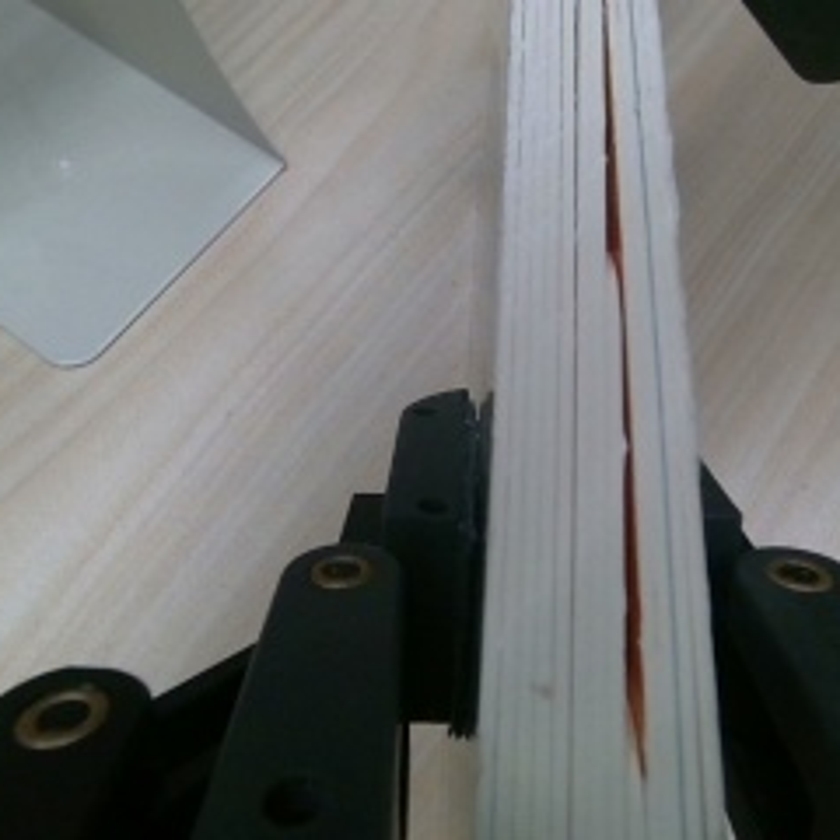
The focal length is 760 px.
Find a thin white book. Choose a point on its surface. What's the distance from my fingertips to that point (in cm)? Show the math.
Where the fingertips would meet: pixel (530, 471), depth ≈ 11.4 cm
Thin white book: pixel (603, 768), depth ≈ 6.2 cm
Ahead = object depth - fingertip depth = 6.2 - 11.4 = -5.2 cm
Right of the fingertips ≈ 0.2 cm
Down from the fingertips ≈ 2.1 cm
Straight-line distance = √(ahead² + right² + down²) = √((-5.2)² + 0.2² + 2.1²) = 5.6 cm
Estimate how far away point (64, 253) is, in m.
0.208
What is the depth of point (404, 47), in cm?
23.8
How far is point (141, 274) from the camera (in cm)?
20.6
